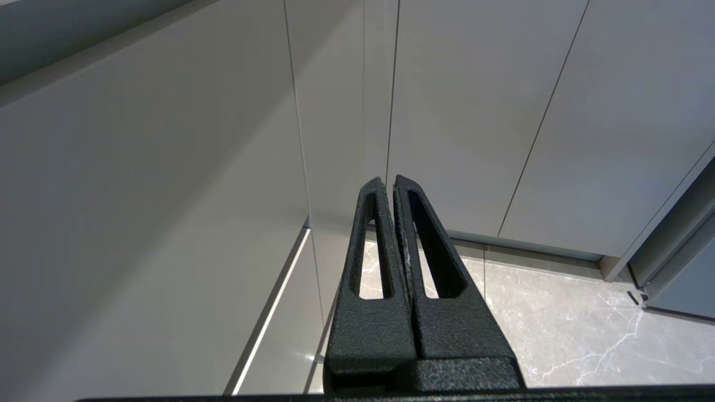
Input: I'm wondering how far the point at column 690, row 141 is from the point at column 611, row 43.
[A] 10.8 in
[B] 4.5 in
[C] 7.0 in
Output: A
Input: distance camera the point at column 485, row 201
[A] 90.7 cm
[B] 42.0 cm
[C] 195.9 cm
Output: A
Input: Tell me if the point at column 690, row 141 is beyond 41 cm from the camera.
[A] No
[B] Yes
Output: B
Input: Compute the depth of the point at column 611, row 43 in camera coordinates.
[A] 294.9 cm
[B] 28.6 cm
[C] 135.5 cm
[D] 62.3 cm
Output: D
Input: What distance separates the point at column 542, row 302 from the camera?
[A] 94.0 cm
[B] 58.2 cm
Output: A
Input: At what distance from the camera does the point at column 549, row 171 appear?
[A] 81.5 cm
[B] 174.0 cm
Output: A
